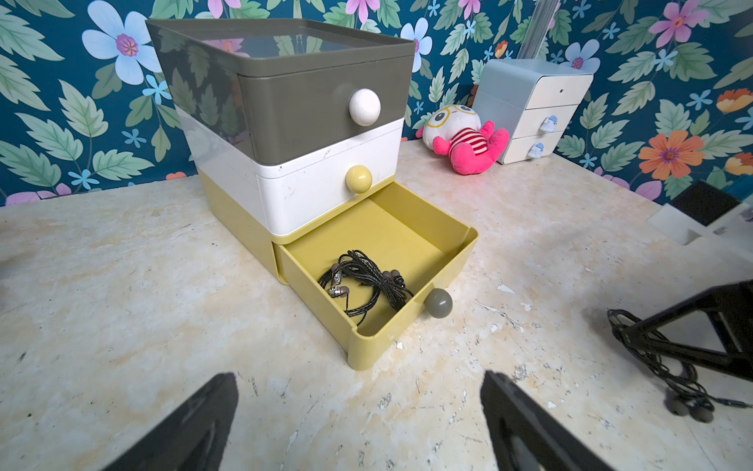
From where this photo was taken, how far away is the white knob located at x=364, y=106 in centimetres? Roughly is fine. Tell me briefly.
Somewhere near 23 cm.
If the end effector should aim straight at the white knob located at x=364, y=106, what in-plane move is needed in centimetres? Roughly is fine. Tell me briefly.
The offset is 0 cm right and 8 cm up.
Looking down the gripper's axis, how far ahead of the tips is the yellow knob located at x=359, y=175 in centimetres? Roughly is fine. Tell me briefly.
Estimated 21 cm.
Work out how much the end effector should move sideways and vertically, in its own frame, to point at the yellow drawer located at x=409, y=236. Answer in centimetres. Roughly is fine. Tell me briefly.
Shift 7 cm right and 8 cm down.
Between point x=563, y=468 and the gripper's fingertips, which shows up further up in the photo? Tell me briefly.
In the photo, the gripper's fingertips appear further up.
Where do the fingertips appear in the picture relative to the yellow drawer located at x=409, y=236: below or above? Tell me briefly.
In the picture, the fingertips are below the yellow drawer located at x=409, y=236.
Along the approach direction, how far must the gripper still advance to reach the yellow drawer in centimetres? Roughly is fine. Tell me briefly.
Roughly 28 cm ahead of the tips.
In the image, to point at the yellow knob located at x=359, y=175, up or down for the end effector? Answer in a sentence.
Shift up, then it points at the yellow knob located at x=359, y=175.
